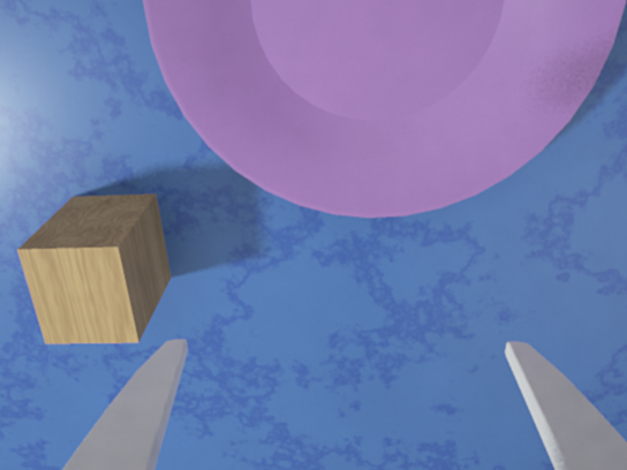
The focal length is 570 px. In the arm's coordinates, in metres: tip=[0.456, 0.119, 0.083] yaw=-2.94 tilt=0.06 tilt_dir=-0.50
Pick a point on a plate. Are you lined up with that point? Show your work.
Plate: pixel (382, 46)
Where the gripper would land: (343, 181)
Gap right in the image ≈ 0.016 m
Gap up in the image ≈ 0.061 m
Image right, in the arm's axes = (cos(yaw), sin(yaw)) = (cos(-2.94), sin(-2.94)) = (-0.980, -0.200)
Image up, in the arm's axes = (-sin(yaw), cos(yaw)) = (0.200, -0.980)
Move = gap right * image right + gap up * image up = 0.016 * (-0.980, -0.200) + 0.061 * (0.200, -0.980) = (-0.003, -0.063) m
Target = tip + move = (0.456, 0.119) + (-0.003, -0.063) = (0.453, 0.056) m
Length of the move = sqrt((-0.003)^2 + (-0.063)^2) = 0.063 m
Lined up (within 0.02 m)? 0.063 >= 0.02, so no
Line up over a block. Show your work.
Block: pixel (97, 268)
Where the gripper would land: (343, 181)
Gap right in the image ≈ -0.109 m
Gap up in the image ≈ -0.028 m
Image right, in the arm's axes = (cos(yaw), sin(yaw)) = (cos(-2.94), sin(-2.94)) = (-0.980, -0.200)
Image up, in the arm's axes = (-sin(yaw), cos(yaw)) = (0.200, -0.980)
Move = gap right * image right + gap up * image up = -0.109 * (-0.980, -0.200) + (-0.028) * (0.200, -0.980) = (0.101, 0.049) m
Target = tip + move = (0.456, 0.119) + (0.101, 0.049) = (0.557, 0.168) m
Length of the move = sqrt(0.101^2 + 0.049^2) = 0.112 m
Lined up to begin with (within 0.02 m)? 0.112 >= 0.02, so no
